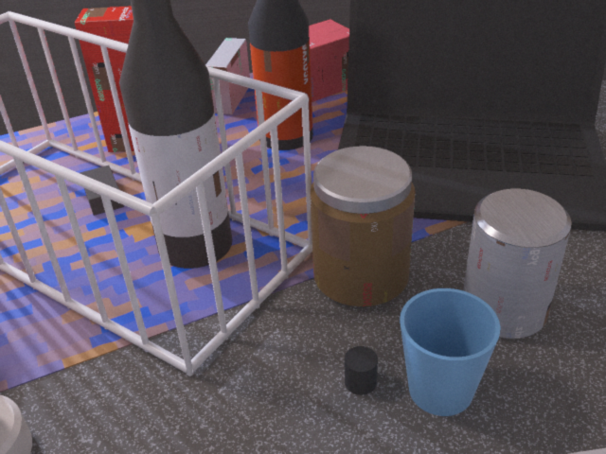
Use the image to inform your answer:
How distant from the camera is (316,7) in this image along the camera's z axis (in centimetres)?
118.4

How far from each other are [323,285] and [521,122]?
1.226ft

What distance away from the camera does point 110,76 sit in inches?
27.99

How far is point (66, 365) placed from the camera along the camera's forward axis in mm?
579

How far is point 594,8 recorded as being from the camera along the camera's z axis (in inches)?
30.72

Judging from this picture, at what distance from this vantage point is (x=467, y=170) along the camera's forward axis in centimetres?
75.9

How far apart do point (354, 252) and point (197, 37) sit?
0.745 meters

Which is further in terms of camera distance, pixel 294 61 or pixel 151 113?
pixel 294 61

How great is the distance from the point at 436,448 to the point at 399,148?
1.286 ft

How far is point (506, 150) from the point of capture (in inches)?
30.91

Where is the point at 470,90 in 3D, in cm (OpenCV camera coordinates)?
(20.5, -16.8, 83.8)

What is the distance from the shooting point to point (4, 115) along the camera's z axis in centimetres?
79.1

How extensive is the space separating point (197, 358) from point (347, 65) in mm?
507

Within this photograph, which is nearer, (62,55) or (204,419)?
(204,419)

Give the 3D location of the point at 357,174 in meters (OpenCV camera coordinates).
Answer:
(0.045, -0.044, 0.570)

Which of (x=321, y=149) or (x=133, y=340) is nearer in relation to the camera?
(x=133, y=340)

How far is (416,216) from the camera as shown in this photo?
71.2cm

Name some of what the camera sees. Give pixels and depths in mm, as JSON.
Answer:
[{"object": "box", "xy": [234, 63], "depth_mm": 891}, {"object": "cup", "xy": [447, 335], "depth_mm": 542}]
